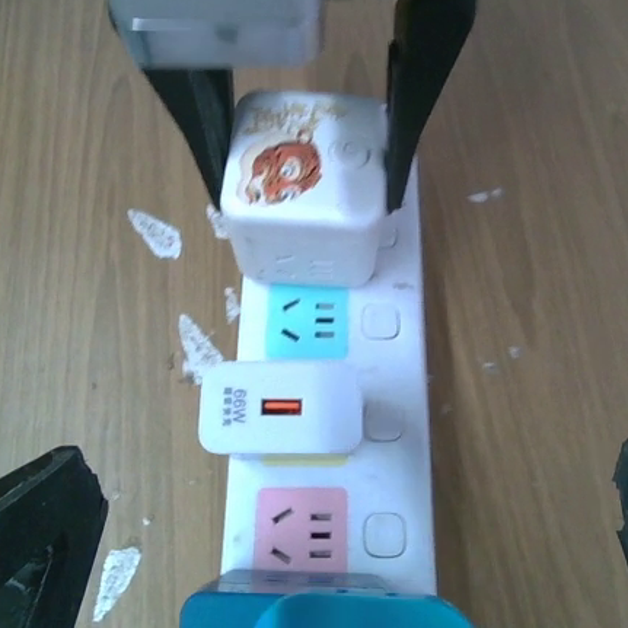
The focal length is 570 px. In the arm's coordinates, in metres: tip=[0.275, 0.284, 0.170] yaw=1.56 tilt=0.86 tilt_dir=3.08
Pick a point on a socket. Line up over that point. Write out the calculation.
Socket: at (300, 534)
Going straight down, the gripper lands at: (338, 501)
Gap right in the image ≈ -0.014 m
Gap up in the image ≈ -0.011 m
Image right, in the arm's axes = (cos(yaw), sin(yaw)) = (cos(1.56), sin(1.56)) = (0.011, 1.000)
Image up, in the arm's axes = (-sin(yaw), cos(yaw)) = (-1.000, 0.011)
Move = gap right × image right + gap up × image up = -0.014 × (0.011, 1.000) + (-0.011) × (-1.000, 0.011) = (0.011, -0.014) m
New position = tip + move = (0.275, 0.284) + (0.011, -0.014) = (0.286, 0.270) m
Distance to move = √(0.011² + (-0.014)²) = 0.018 m
Lined up before moving (within 0.02 m)? 0.018 < 0.02, so yes
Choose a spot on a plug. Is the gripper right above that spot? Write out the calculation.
Plug: at (261, 408)
Going straight down, the gripper lands at: (338, 501)
Gap right in the image ≈ -0.025 m
Gap up in the image ≈ 0.025 m
Image right, in the arm's axes = (cos(yaw), sin(yaw)) = (cos(1.56), sin(1.56)) = (0.011, 1.000)
Image up, in the arm's axes = (-sin(yaw), cos(yaw)) = (-1.000, 0.011)
Move = gap right × image right + gap up × image up = -0.025 × (0.011, 1.000) + 0.025 × (-1.000, 0.011) = (-0.025, -0.025) m
New position = tip + move = (0.275, 0.284) + (-0.025, -0.025) = (0.250, 0.259) m
Distance to move = √((-0.025)² + (-0.025)²) = 0.035 m
Lined up (within 0.02 m)? 0.035 ≥ 0.02, so no
